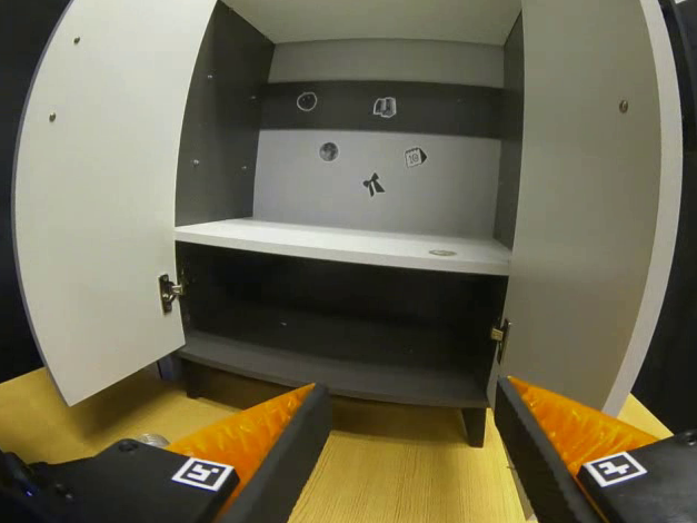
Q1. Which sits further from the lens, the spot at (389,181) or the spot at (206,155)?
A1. spot at (389,181)

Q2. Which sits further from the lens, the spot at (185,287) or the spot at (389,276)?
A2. spot at (389,276)

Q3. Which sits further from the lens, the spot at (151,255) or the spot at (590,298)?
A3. spot at (151,255)

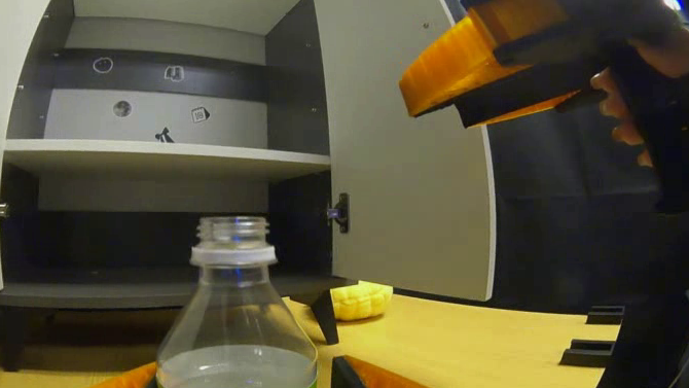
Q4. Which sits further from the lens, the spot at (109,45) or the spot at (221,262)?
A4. spot at (109,45)

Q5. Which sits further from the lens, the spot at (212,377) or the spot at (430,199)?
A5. spot at (430,199)

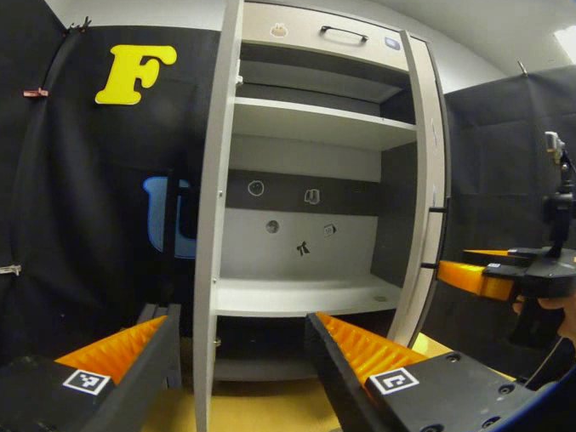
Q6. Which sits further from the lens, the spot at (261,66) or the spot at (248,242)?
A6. spot at (248,242)

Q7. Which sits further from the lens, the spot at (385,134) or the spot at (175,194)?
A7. spot at (175,194)

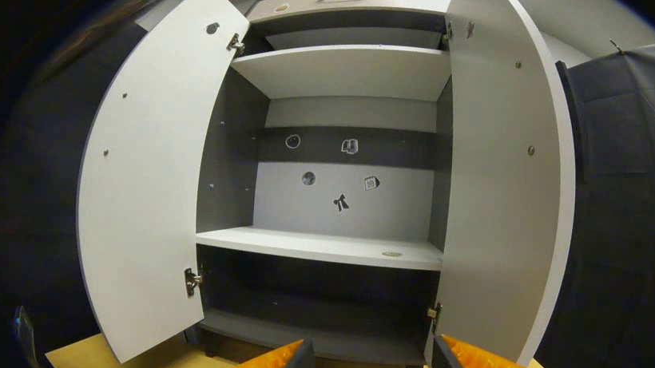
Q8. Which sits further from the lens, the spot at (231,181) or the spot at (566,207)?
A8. spot at (231,181)

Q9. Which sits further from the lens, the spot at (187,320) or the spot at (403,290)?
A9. spot at (403,290)

